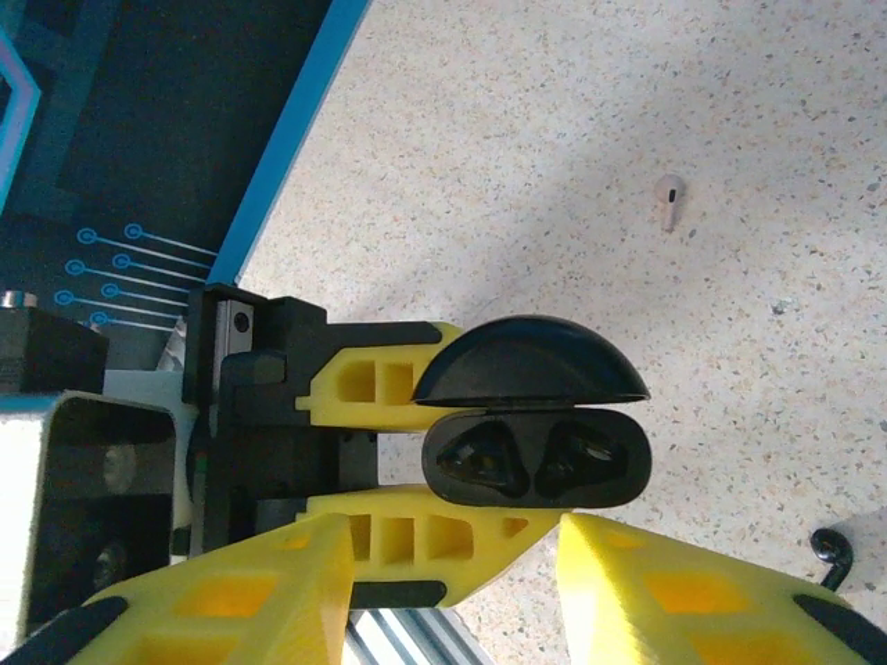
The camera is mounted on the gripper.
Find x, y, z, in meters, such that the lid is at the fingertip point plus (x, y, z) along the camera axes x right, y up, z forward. [0.014, 0.031, 0.009]
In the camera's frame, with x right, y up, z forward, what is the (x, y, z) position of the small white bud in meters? [0.132, 0.079, 0.320]
